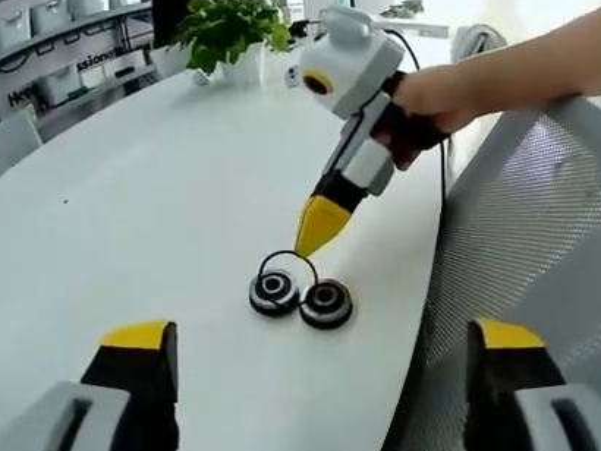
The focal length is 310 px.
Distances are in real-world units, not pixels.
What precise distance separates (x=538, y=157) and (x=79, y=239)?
570mm

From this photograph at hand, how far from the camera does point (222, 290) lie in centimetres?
29.1

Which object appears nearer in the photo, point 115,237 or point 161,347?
point 161,347

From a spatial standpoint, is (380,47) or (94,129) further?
(94,129)

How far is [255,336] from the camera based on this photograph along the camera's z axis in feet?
0.822

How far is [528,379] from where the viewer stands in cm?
6.3

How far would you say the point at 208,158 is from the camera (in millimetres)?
509

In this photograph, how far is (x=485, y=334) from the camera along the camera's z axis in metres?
0.090

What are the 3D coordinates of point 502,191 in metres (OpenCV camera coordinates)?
(0.201, -0.029, 0.262)

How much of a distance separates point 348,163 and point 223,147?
0.385 m

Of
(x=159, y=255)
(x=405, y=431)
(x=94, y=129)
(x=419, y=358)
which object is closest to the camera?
(x=405, y=431)

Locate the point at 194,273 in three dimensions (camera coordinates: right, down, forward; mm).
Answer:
(-112, 52, 313)

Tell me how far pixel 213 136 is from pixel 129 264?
33.9 centimetres

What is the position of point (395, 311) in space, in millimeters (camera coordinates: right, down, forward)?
(79, 75, 251)

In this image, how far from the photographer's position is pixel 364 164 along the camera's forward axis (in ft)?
0.670

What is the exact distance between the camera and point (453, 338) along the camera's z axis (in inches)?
8.51

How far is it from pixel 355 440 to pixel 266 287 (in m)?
0.146

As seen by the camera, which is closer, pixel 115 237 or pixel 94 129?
pixel 115 237

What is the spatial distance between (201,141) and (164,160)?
87 millimetres

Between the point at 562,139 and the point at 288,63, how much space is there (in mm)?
1068

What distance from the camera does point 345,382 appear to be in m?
0.210

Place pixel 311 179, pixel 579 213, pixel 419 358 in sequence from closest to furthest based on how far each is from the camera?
1. pixel 579 213
2. pixel 419 358
3. pixel 311 179

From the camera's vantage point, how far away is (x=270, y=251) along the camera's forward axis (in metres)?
0.326
